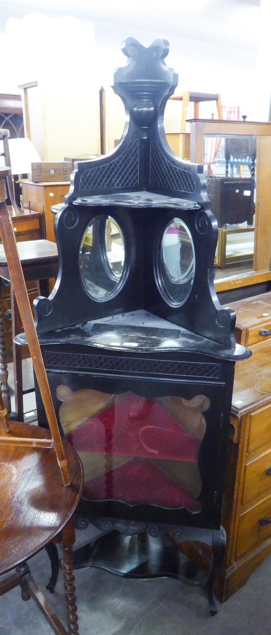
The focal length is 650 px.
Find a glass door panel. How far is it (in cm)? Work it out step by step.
Pixel: (137, 445)
Endpoints: (59, 411), (199, 473)
Size in the image = sqrt((199 - 59)^2 + (473 - 411)^2) = 153 px
Physical size ≈ 52.1 cm
Distance from the camera = focal length * physical size / size in the image = 650 * 52.1 / 153 = 221.3 cm
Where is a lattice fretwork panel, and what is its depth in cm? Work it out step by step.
Pixel: (133, 364)
Endpoints: (45, 358), (221, 372)
Size in the image = sqrt((221 - 45)^2 + (372 - 358)^2) = 177 px
Physical size ≈ 55.4 cm
Distance from the camera = focal length * physical size / size in the image = 650 * 55.4 / 177 = 203.4 cm
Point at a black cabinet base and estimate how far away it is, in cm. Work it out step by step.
Pixel: (152, 557)
Endpoints: (75, 550), (221, 562)
Size in the image = sqrt((221 - 75)^2 + (562 - 550)^2) = 146 px
Physical size ≈ 58.2 cm
Distance from the camera = focal length * physical size / size in the image = 650 * 58.2 / 146 = 259.1 cm
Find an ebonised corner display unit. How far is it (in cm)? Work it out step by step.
Pixel: (142, 326)
Endpoints: (128, 42), (213, 611)
Size in the image = sqrt((213 - 128)^2 + (611 - 42)^2) = 575 px
Physical size ≈ 188.8 cm
Distance from the camera = focal length * physical size / size in the image = 650 * 188.8 / 575 = 213.4 cm
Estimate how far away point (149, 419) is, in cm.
217.1
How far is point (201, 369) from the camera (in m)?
2.00
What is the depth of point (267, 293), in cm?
303.5
